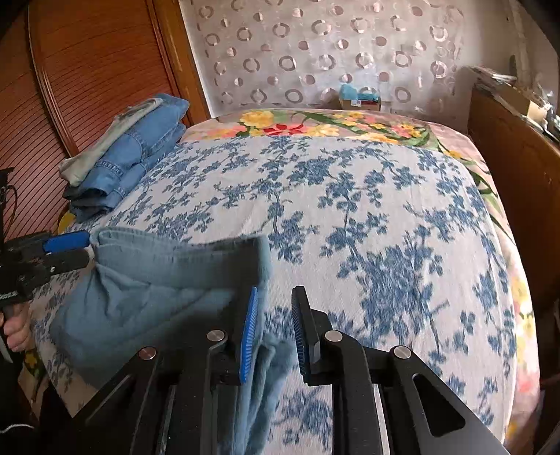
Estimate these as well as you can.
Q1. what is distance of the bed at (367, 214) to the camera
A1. Roughly 21.6 centimetres.

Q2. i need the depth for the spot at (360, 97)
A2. I'd estimate 147.4 centimetres.

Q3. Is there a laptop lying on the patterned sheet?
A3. No, there is no laptop on the patterned sheet.

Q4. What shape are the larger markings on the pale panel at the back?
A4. The larger markings are round, like rings.

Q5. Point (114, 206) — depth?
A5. About 31.0 centimetres.

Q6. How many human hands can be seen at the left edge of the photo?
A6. One human hand can be seen there.

